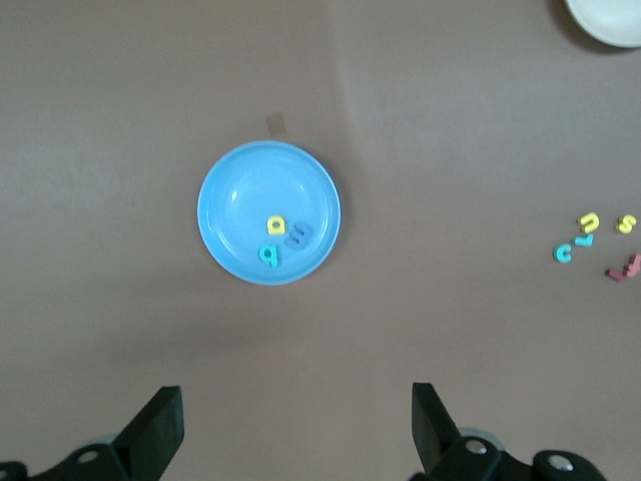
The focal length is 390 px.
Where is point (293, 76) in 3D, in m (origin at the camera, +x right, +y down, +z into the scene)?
(-0.041, -0.232, 0.533)

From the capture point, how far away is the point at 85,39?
0.53 meters

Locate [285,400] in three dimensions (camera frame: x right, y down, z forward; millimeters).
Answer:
(-59, 244, 607)

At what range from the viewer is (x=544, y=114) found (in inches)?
21.33

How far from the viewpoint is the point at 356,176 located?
55.4cm

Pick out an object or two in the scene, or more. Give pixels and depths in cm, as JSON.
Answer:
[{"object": "blue plate", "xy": [225, 195], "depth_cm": 54.8}]

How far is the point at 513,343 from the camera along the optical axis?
594 mm

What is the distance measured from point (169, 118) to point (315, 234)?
262mm

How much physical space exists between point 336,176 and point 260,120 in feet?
0.43

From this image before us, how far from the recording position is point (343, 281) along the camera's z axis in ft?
1.90

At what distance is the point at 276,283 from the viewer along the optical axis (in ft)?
1.81

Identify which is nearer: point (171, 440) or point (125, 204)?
point (171, 440)

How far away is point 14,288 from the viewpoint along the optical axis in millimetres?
578

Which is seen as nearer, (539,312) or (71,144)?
(71,144)

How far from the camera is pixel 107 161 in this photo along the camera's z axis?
550 millimetres

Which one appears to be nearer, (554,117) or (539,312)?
(554,117)

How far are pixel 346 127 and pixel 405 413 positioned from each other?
0.45 metres

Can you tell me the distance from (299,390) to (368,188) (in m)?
0.33
